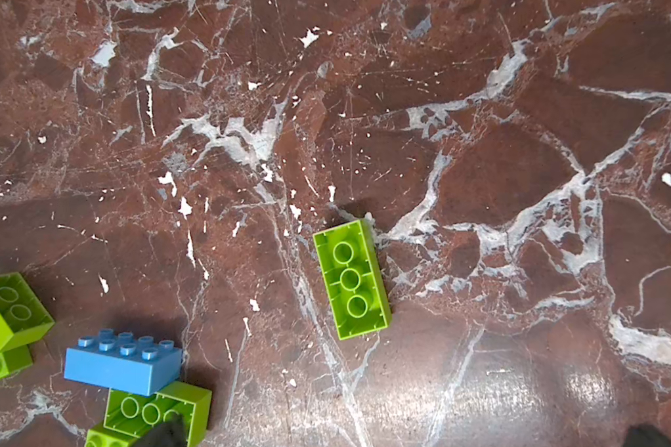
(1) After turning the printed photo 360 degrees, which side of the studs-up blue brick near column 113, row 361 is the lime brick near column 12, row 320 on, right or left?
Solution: left
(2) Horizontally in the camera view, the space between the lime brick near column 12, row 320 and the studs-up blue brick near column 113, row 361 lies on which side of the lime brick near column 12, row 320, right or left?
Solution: right
